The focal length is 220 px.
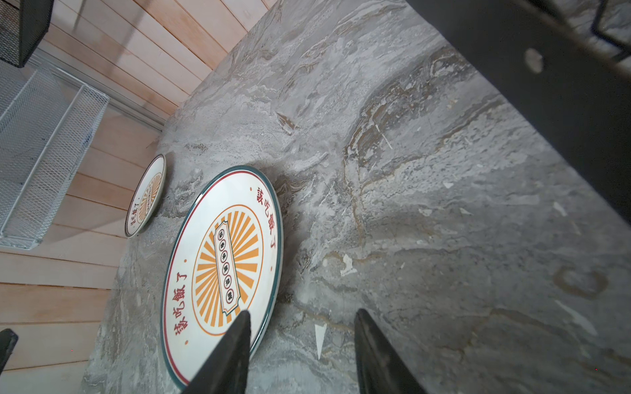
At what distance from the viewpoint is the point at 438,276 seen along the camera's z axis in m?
0.126

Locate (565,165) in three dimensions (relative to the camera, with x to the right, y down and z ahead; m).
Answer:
(0.115, -0.014, 0.111)

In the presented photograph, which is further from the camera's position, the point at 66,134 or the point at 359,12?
the point at 66,134

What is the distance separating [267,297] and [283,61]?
284 mm

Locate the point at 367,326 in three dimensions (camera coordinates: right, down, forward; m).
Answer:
(0.019, 0.046, 0.086)

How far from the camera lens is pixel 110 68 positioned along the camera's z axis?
52.8 cm

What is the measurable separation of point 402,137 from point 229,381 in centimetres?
16.1

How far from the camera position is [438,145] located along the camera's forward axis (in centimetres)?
14.8

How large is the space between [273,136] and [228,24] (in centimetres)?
35.0

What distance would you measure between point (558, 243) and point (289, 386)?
0.558 feet

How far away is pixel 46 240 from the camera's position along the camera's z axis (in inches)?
17.71

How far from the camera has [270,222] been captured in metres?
0.203

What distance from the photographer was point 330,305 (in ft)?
0.516

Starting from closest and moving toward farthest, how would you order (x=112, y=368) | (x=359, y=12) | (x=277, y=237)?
(x=277, y=237) < (x=359, y=12) < (x=112, y=368)

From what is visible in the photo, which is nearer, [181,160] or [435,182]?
[435,182]

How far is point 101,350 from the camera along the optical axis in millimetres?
383

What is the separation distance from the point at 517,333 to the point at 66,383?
2.465 feet

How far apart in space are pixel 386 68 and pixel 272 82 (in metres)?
0.173

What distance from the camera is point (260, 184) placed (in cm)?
21.7

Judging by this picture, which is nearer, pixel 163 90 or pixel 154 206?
pixel 154 206

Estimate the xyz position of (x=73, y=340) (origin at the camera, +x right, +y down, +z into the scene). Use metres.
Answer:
(-0.523, 0.291, 0.451)

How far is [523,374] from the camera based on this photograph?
9.9cm

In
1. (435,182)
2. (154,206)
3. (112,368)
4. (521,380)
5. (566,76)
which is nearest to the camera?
(566,76)
